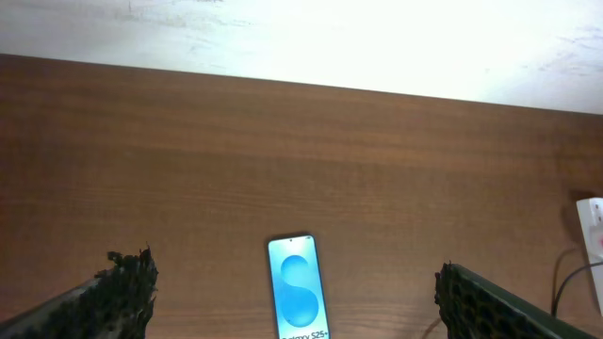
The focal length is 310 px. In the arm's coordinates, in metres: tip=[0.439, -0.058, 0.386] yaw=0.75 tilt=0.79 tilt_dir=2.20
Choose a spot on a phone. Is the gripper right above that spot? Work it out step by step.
Phone: at (300, 307)
Spot straight below the gripper: (267, 274)
Offset right in the image ≈ 0.050 m
Offset up in the image ≈ -0.045 m
Image right, in the arm's axes = (cos(yaw), sin(yaw)) = (cos(0.75), sin(0.75)) = (0.732, 0.682)
Image up, in the arm's axes = (-sin(yaw), cos(yaw)) = (-0.682, 0.732)
Move = offset right × image right + offset up × image up = 0.050 × (0.732, 0.682) + (-0.045) × (-0.682, 0.732) = (0.067, 0.001) m
Goal = tip + move = (0.439, -0.058) + (0.067, 0.001) = (0.506, -0.057) m
Length of the move = √(0.067² + 0.001²) = 0.067 m
Lined up (within 0.02 m)? 0.067 ≥ 0.02, so no
